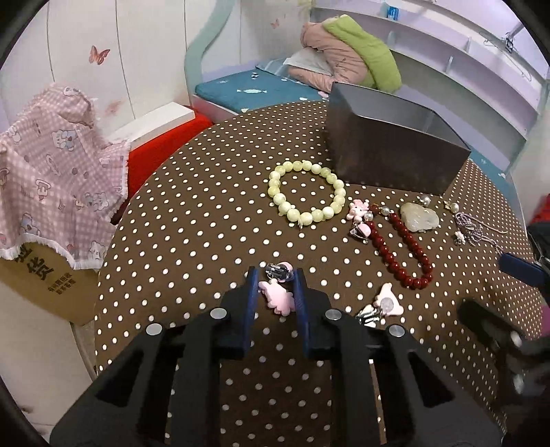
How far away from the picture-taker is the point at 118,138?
2.660 ft

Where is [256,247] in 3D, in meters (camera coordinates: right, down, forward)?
(-0.013, 0.018, 0.143)

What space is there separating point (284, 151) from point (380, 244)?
0.431 feet

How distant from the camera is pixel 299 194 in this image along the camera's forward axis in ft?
0.571

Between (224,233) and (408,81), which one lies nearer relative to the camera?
(224,233)

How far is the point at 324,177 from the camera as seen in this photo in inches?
7.31

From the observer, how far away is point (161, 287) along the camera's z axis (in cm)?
12.0

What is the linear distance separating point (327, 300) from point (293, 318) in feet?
0.123

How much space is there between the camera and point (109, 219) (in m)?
0.708

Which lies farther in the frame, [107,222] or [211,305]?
[107,222]

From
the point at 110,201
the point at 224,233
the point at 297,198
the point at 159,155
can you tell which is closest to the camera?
the point at 224,233

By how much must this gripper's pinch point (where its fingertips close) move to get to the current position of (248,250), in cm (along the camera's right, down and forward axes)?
(-1.8, -1.5, 1.1)

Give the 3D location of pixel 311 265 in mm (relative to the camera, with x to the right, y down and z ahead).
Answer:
(24, 29, 137)

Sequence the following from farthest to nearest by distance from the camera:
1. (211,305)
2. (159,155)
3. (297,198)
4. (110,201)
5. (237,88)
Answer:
(237,88) > (159,155) > (110,201) > (297,198) > (211,305)

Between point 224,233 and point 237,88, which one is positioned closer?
point 224,233

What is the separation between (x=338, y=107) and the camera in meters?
0.168

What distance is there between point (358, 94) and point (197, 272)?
235 millimetres

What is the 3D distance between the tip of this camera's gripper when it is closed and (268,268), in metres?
0.007

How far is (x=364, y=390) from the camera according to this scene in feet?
0.125

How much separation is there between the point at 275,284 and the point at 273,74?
154.0cm

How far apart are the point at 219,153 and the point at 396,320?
8.45 inches

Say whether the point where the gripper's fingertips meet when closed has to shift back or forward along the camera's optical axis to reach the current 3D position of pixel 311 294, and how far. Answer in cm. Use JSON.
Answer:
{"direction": "back", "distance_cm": 4.0}

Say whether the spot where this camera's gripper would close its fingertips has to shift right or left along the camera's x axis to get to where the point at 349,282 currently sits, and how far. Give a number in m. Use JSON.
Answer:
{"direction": "right", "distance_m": 0.050}

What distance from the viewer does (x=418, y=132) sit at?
0.132 meters

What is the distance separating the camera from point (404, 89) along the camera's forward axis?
1.125 m

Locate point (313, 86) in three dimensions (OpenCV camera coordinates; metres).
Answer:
(0.233, -0.824, 1.081)

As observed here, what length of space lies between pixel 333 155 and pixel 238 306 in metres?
0.166
